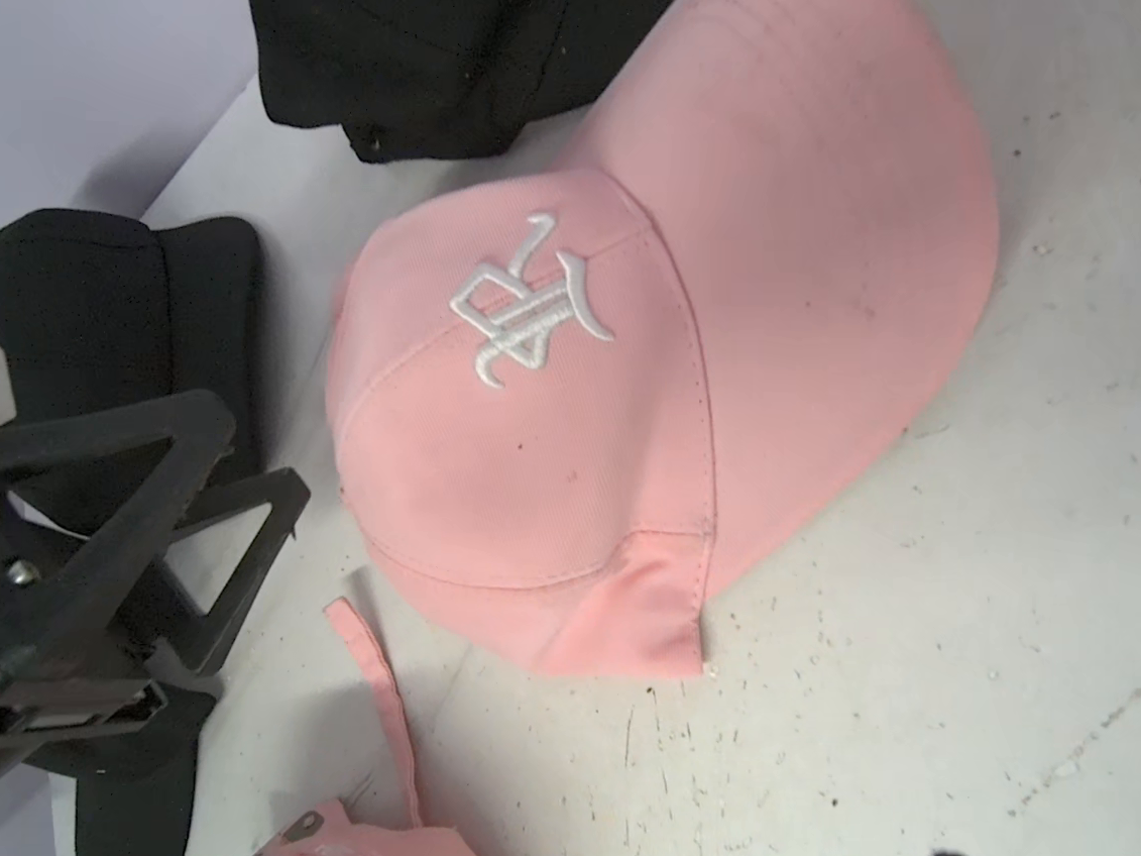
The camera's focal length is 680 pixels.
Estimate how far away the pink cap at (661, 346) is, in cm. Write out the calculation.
True span ≈ 21.5 cm
Opposite edges: (388, 577), (963, 93)
Span in pixels = sqrt((963 - 388)^2 + (577 - 93)^2) = 752 px
Distance = focal length * true span / span in pixels = 680 * 21.5 / 752 = 19.4 cm
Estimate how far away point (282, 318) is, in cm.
40.1
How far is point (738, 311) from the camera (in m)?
0.192
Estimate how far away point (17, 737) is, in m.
0.201
